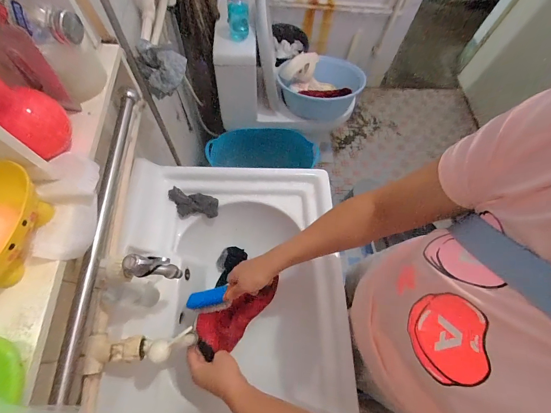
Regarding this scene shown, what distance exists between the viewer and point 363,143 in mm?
1804

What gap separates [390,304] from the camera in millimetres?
366

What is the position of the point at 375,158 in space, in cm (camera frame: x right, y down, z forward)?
(64.9, -31.0, 176.3)

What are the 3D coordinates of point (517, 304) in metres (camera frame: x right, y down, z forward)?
(0.187, 0.075, 0.209)

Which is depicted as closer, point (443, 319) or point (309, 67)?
point (443, 319)

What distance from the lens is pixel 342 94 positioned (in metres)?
1.167

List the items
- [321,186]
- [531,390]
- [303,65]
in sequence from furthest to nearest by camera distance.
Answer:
[303,65]
[321,186]
[531,390]

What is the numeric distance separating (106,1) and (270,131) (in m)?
0.963

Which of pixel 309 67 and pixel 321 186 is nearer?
pixel 321 186

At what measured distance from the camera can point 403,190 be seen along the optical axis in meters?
0.387

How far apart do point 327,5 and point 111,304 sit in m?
1.728

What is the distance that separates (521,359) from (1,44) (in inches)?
20.62

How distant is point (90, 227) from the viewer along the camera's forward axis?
28.9cm

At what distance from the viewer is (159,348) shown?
39.3cm

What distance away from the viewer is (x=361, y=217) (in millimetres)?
412

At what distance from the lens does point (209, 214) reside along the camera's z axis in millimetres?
661

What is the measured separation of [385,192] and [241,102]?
0.973 m

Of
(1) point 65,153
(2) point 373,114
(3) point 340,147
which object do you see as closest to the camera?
(1) point 65,153

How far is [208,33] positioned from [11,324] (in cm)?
105.2

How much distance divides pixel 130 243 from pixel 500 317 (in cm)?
59.4

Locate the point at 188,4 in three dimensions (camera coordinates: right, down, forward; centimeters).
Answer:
(-28.7, -67.0, 89.9)

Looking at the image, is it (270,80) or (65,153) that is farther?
(270,80)

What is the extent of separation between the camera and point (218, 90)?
114.0cm
